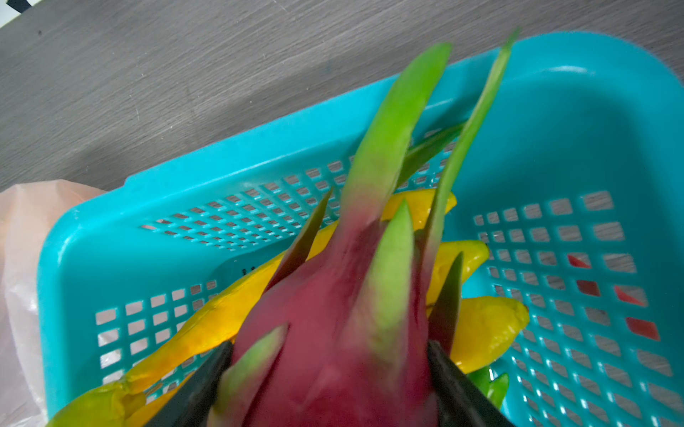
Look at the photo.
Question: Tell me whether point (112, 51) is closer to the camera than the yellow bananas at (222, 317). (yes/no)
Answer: No.

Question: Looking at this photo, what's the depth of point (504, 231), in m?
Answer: It's about 0.133m away.

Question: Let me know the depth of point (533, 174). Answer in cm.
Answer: Roughly 10.7cm.

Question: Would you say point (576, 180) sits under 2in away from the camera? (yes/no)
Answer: No.

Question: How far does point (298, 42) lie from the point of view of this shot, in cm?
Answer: Somewhere near 21.1cm.

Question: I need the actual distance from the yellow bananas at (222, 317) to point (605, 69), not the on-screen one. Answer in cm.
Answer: About 17.9cm, straight-line.

